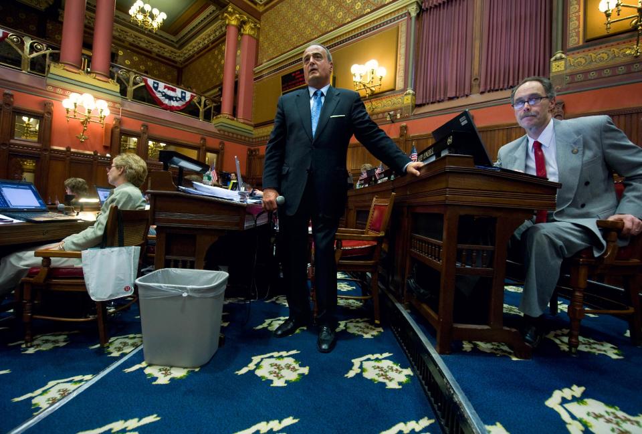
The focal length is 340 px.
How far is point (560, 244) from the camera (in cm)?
166.2
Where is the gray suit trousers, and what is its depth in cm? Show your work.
Pixel: (548, 259)
Opposite edges: (522, 311), (566, 222)
Size in pixels = sqrt((566 - 522)**2 + (311 - 222)**2) = 99 px
Physical size ~ 48.5 cm
Depth = focal length * physical size / size in pixels = 340 * 48.5 / 99 = 166.6 cm
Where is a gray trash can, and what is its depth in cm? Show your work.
Pixel: (181, 315)
Opposite edges: (172, 366), (188, 269)
Size in pixels = sqrt((188 - 172)**2 + (366 - 269)**2) = 98 px
Physical size ~ 42.4 cm
Depth = focal length * physical size / size in pixels = 340 * 42.4 / 98 = 147.1 cm
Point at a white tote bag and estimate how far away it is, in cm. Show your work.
Pixel: (110, 271)
Opposite edges: (87, 289), (140, 249)
Size in pixels = sqrt((140 - 87)**2 + (289 - 249)**2) = 66 px
Physical size ~ 32.4 cm
Depth = focal length * physical size / size in pixels = 340 * 32.4 / 66 = 166.9 cm
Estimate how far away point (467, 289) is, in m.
1.803
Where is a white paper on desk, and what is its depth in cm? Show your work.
Pixel: (211, 191)
Opposite edges: (179, 186), (238, 196)
Size in pixels = sqrt((238 - 179)**2 + (196 - 186)**2) = 60 px
Physical size ~ 31.2 cm
Depth = focal length * physical size / size in pixels = 340 * 31.2 / 60 = 176.8 cm
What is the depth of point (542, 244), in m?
1.662
